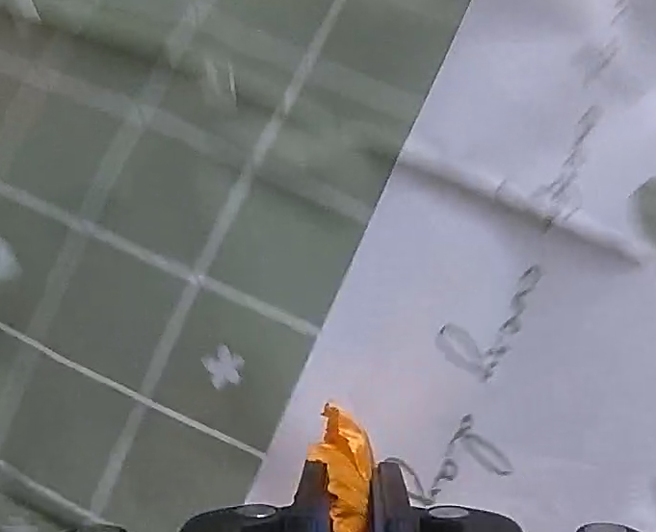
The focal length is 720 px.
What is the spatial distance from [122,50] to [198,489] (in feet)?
0.571

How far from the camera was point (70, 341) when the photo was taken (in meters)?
0.255

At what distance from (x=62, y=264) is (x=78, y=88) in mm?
72

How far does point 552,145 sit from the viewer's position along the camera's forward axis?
26.8 centimetres

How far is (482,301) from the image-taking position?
258mm

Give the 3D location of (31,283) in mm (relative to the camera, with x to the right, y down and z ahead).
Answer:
(-113, 5, 258)

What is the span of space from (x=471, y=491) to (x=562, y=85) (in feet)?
0.532

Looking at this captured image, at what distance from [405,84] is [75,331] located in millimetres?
157

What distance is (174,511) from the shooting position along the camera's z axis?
24.3 cm

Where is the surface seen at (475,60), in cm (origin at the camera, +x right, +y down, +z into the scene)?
(5.8, -8.3, 27.5)

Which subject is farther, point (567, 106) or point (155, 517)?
point (567, 106)

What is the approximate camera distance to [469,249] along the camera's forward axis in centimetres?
26.2

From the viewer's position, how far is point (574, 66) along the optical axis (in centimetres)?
27.4

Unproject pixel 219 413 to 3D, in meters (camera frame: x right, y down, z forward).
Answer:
(-0.039, 0.052, 0.250)

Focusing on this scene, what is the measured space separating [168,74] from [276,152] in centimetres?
5.5

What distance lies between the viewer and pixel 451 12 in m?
0.279

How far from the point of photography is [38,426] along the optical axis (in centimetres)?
24.9

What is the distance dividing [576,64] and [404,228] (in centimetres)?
10.1

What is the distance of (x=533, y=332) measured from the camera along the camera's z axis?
10.05 inches
